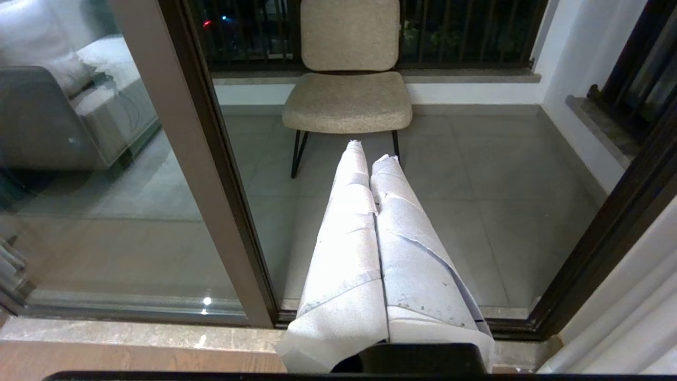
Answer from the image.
### What is the distance between the camera and the curtain at (634, 296)? Tell me briefly.
It's about 0.69 meters away.

### Is pixel (622, 317) nearer the camera than pixel (391, 94) is? Reply YES or NO.
YES.

### Check whether the distance from the camera to the stone sill at (132, 338) exceeds 1.5 meters. Reply YES or NO.
NO.

### Give the depth of pixel (102, 354) relative to the camera. Tell me briefly.
Its depth is about 1.15 meters.

### farther from camera: pixel (662, 64) than pixel (239, 48)? Reply YES or NO.
NO.

### Tell which is farther away: pixel (297, 36) or pixel (627, 142). Tell me briefly.
Pixel (297, 36) lies farther out.

